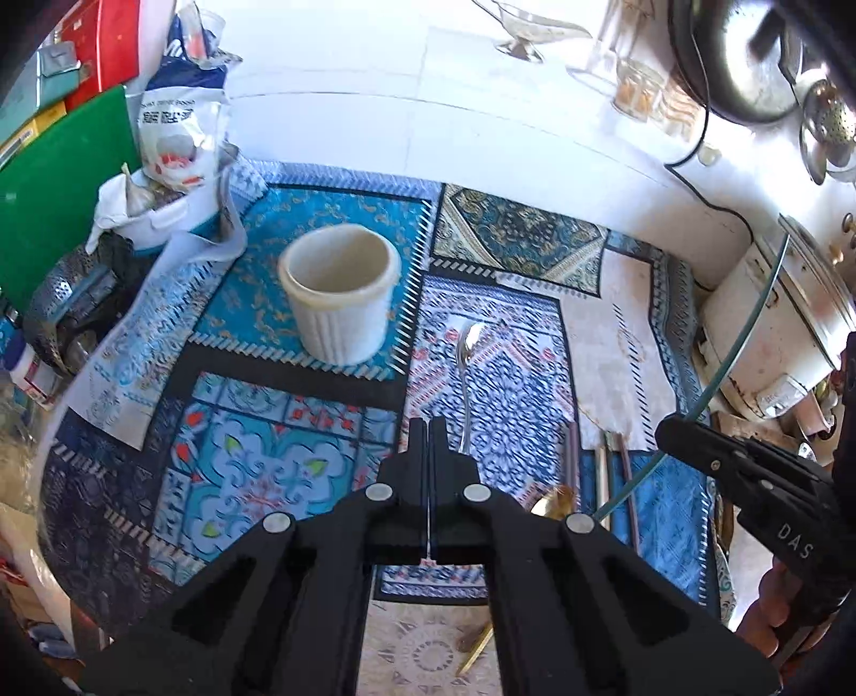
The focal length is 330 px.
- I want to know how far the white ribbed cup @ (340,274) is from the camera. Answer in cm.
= 26.2
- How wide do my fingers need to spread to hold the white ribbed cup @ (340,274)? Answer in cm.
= 8.5
